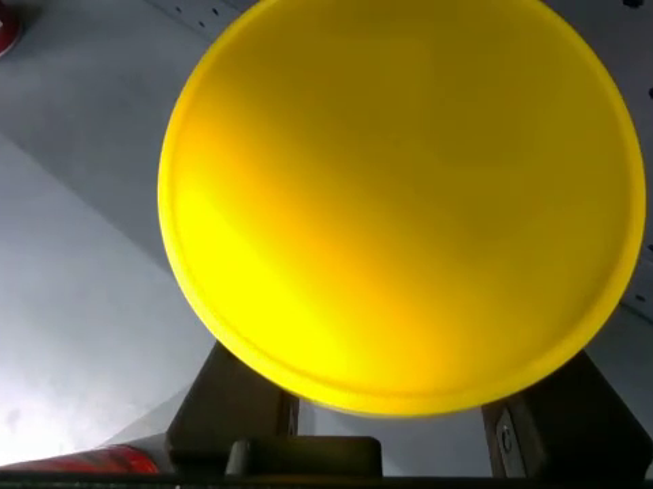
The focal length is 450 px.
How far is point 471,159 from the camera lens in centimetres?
6.9

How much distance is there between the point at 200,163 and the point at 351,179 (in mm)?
24

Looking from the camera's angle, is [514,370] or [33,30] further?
[33,30]

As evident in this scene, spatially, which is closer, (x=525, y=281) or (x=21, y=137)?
(x=525, y=281)

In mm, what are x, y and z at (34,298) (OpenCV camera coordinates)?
(-187, 35, 293)

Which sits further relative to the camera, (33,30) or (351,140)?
(33,30)

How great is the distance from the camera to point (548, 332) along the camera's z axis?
0.199ft

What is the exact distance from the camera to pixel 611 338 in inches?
10.21

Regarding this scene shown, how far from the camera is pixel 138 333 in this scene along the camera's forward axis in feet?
0.924

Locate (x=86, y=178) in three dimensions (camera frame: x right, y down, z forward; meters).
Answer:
(-0.170, -0.047, 0.323)

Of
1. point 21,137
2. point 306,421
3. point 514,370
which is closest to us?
point 514,370

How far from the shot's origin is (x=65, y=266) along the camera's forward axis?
300 mm

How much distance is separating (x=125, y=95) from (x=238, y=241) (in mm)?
334

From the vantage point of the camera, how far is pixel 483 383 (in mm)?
59

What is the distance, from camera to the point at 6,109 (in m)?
0.347

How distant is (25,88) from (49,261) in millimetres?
150

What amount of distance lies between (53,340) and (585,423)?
301mm

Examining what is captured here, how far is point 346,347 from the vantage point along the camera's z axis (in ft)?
0.204

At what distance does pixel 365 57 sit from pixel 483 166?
27mm

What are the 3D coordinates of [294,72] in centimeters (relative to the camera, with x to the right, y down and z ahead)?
(-0.5, -2.8, 7.4)

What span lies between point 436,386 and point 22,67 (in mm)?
425

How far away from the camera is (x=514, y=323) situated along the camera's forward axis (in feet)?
0.202

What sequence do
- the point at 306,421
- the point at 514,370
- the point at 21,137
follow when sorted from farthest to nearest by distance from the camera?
the point at 21,137
the point at 306,421
the point at 514,370
